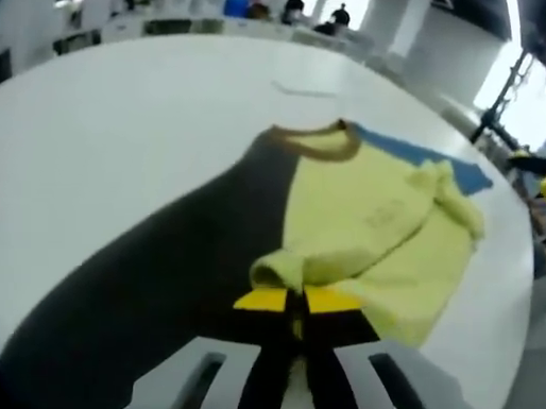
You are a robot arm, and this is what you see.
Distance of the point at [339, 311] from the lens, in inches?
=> About 3.3 inches.
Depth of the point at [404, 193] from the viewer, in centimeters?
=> About 21.7 centimeters.
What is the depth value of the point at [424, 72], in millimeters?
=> About 3307 millimeters.
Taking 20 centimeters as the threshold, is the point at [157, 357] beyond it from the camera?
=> Nope.
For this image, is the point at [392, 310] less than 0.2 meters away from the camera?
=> Yep.
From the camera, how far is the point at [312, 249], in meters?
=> About 0.127 meters.
